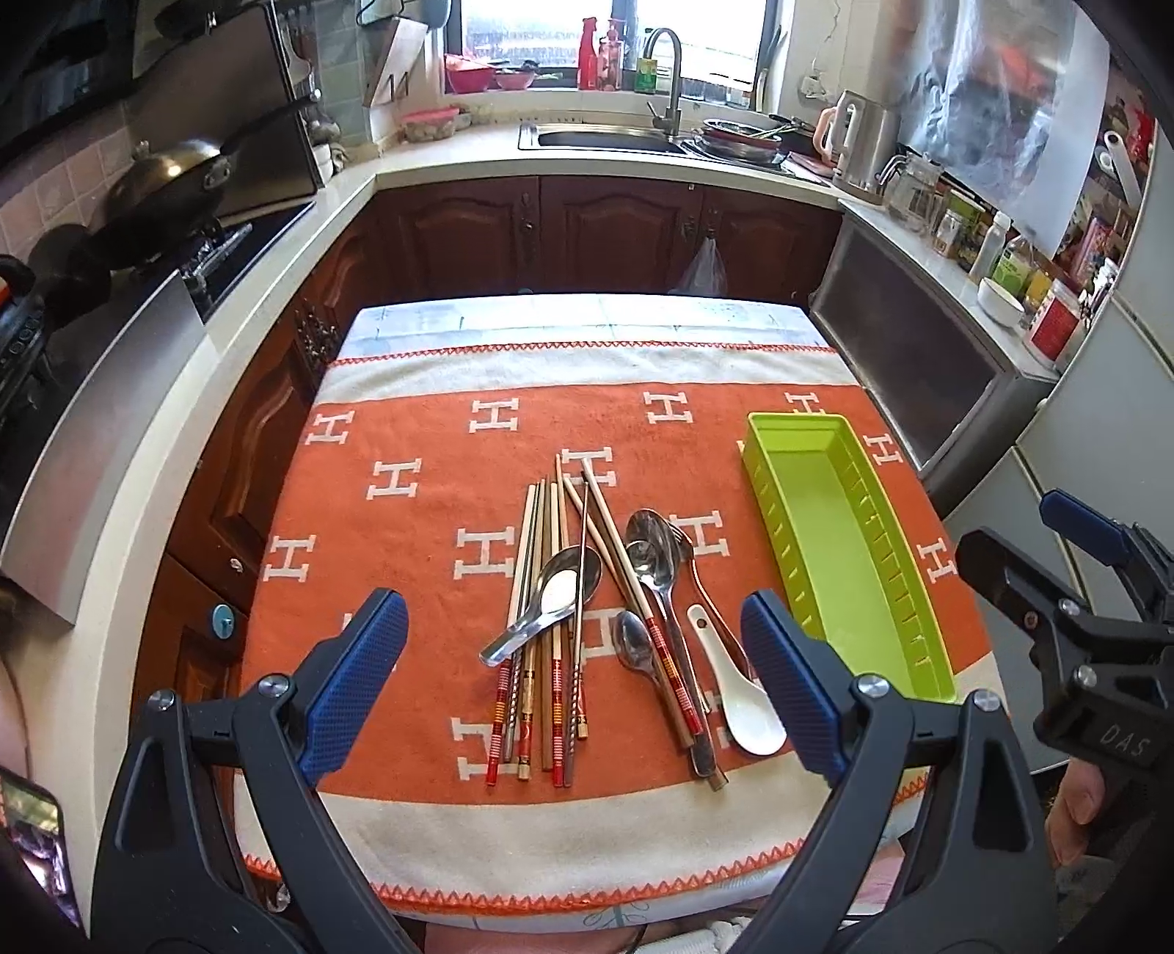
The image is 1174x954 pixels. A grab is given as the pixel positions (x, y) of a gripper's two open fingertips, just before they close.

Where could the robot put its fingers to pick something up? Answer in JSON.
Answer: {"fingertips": [[503, 614], [603, 613]]}

